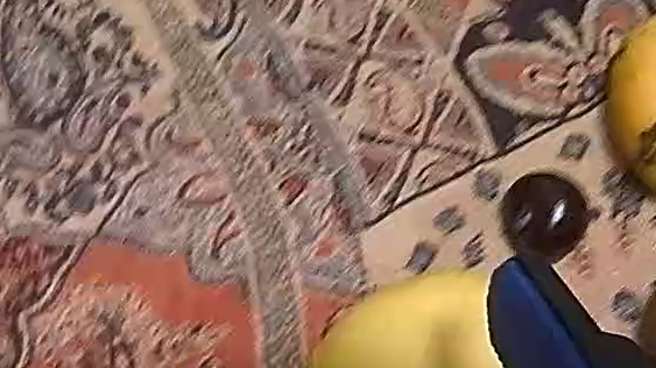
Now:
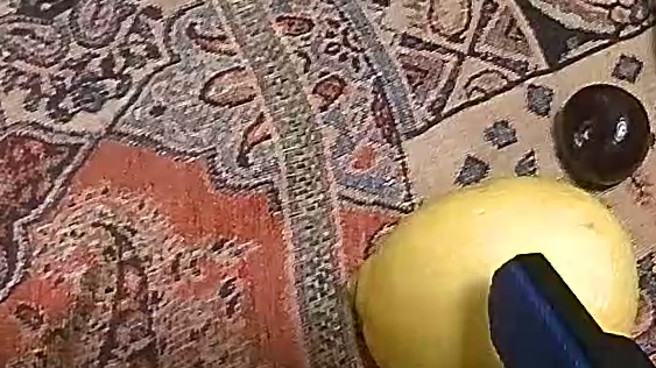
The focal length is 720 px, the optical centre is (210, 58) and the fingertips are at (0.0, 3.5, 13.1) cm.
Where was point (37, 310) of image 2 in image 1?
out of view
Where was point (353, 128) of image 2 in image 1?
[314, 221]
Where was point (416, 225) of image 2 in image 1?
[372, 304]
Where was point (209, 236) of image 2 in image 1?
[187, 323]
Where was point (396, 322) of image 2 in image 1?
out of view
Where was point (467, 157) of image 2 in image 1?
[417, 244]
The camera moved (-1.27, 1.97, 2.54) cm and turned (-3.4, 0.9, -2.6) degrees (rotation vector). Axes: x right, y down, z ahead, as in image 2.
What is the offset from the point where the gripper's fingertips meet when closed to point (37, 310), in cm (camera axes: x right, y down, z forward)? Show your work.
Same point in image 1: out of view, so can't triangulate
Estimated depth ≈ 16.4 cm
Right of the camera ≈ -4.2 cm
Down from the camera ≈ 6.1 cm
Offset = (right, down, depth) - fingertips = (-4.2, 6.1, 16.4) - (0.0, 3.5, 13.1) = (-4.2, 2.6, 3.3) cm
Between the fingers? no
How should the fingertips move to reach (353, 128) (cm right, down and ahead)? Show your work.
Same point in image 1: (314, 221)
Lens distortion: small
With the camera's turn undone = (314, 221) rotated by (3.4, -0.9, 2.6) degrees = (295, 181)
Disparity in x = 295 - 353 = -58 px
Pixels from centre = 295 - 210 = 85 px
Depth = (focal length * move right - pixels from centre * move ahead) / disparity = (720 * (-1.27) - 85 * 2.54) / (-58) = (-914.4 - 215.9) / (-58) = -1130.3 / (-58) = 19.5 cm
Right of the camera = (x - centre x) * depth / focal length = (353 - 210) * 19.5 / 720 = 3.9 cm
Down from the camera = (y - centre y) * depth / focal length = (128 - 58) * 19.5 / 720 = 1.9 cm
Offset = (right, down, depth) - fingertips = (3.9, 1.9, 19.5) - (0.0, 3.5, 13.1) = (3.9, -1.6, 6.4) cm
Between the fingers? no
